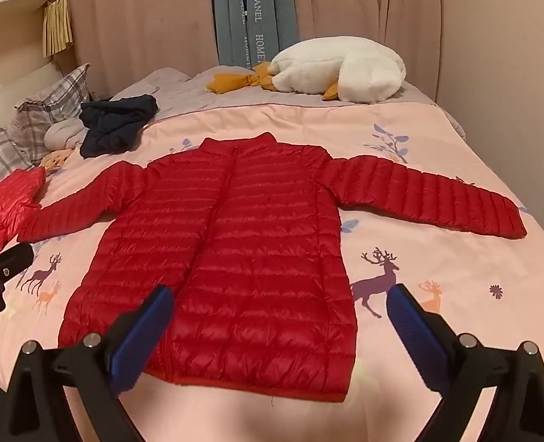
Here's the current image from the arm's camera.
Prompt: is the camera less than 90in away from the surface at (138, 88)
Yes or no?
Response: Yes

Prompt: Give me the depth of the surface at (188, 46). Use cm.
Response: About 114.9cm

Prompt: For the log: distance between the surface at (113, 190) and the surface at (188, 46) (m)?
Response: About 1.173m

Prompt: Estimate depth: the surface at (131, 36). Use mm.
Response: About 1049mm

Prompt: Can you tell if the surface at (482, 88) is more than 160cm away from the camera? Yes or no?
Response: No

